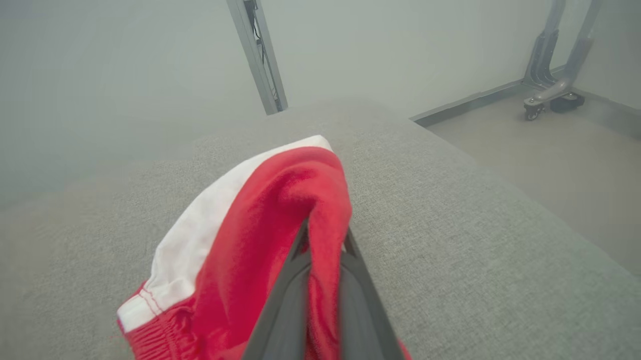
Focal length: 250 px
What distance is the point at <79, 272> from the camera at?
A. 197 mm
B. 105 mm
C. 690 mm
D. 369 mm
A. 197 mm
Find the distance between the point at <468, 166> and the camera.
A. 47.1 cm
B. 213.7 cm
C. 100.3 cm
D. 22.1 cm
D. 22.1 cm
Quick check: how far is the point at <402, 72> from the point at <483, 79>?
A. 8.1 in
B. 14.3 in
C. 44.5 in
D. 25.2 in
B. 14.3 in
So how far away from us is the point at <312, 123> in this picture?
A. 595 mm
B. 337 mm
B. 337 mm
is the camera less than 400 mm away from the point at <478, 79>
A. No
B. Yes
A. No
